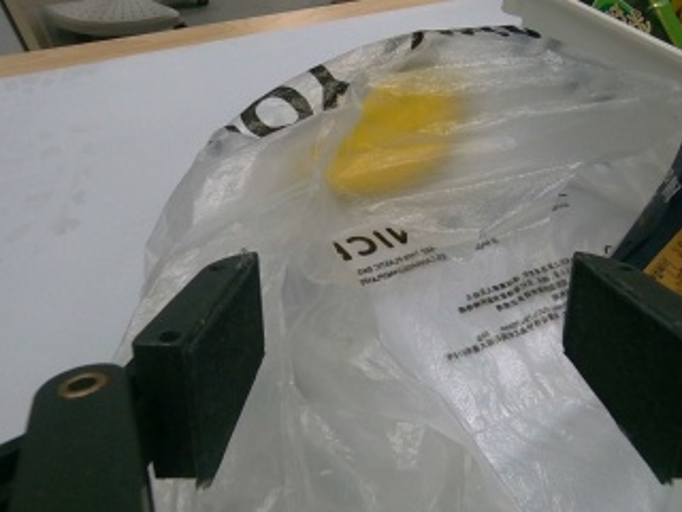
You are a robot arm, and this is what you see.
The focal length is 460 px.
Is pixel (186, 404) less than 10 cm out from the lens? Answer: yes
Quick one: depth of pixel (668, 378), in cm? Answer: Looks like 7 cm.
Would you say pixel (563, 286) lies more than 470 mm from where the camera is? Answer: no
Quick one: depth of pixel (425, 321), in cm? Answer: Roughly 21 cm from the viewpoint.
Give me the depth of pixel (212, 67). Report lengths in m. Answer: Somewhere near 0.37 m.
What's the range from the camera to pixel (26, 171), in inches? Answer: Estimated at 11 in.
